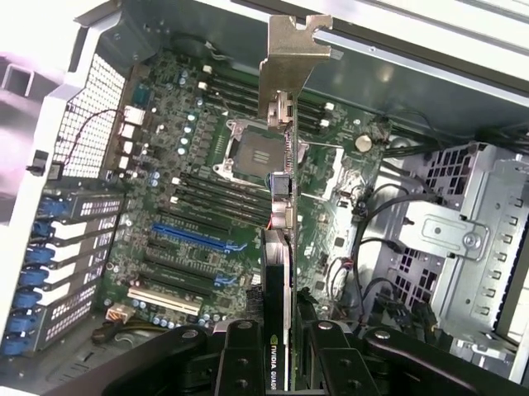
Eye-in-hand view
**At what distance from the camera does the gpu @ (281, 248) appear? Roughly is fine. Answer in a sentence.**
The camera depth at the gpu @ (281, 248) is 135 millimetres.

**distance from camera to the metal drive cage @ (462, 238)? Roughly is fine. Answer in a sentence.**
The camera sees the metal drive cage @ (462, 238) at a depth of 317 millimetres.

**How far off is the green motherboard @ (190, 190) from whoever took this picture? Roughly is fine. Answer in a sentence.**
Along the camera's viewing axis, the green motherboard @ (190, 190) is 386 millimetres out.

